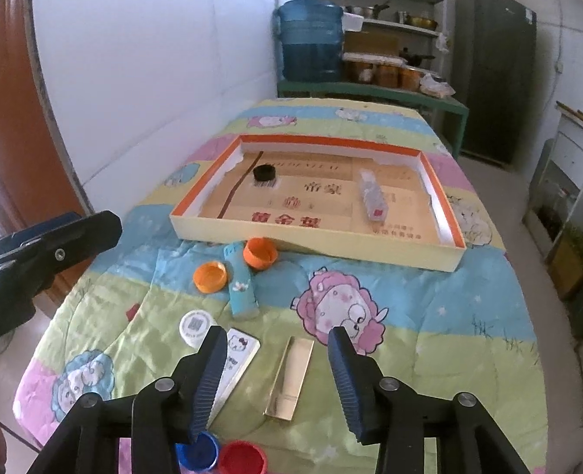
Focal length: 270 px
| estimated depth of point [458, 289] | 22.0 centimetres |
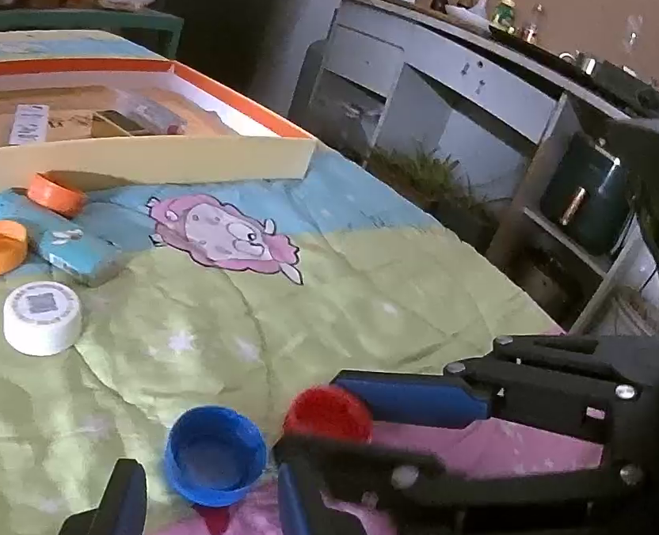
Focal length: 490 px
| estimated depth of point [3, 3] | 83.9 centimetres |
